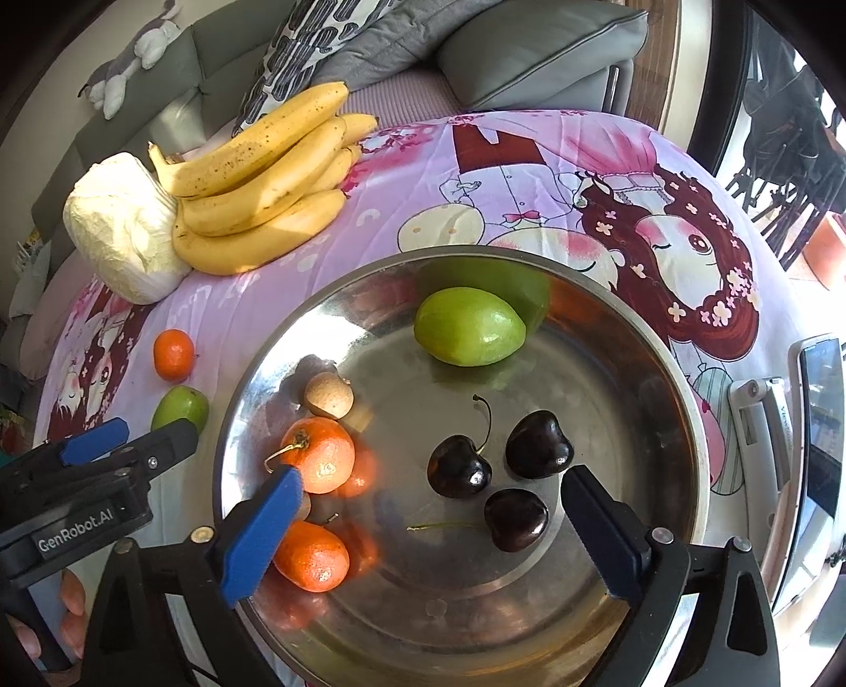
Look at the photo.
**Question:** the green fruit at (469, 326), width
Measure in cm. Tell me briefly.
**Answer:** The green fruit at (469, 326) measures 3.8 cm across.

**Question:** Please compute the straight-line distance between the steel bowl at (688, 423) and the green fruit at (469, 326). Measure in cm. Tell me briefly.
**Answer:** From the steel bowl at (688, 423) to the green fruit at (469, 326) it is 11.0 cm.

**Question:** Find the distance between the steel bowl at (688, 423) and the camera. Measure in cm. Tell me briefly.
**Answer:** The range from the camera to the steel bowl at (688, 423) is 10.7 cm.

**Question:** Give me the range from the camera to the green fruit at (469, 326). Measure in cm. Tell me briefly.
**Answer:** The green fruit at (469, 326) has a depth from the camera of 14.6 cm.

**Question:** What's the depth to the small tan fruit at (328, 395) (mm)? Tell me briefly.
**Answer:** The small tan fruit at (328, 395) has a depth from the camera of 153 mm.

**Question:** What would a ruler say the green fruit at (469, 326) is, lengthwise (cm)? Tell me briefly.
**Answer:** Lengthwise, the green fruit at (469, 326) comes in at around 5.5 cm.

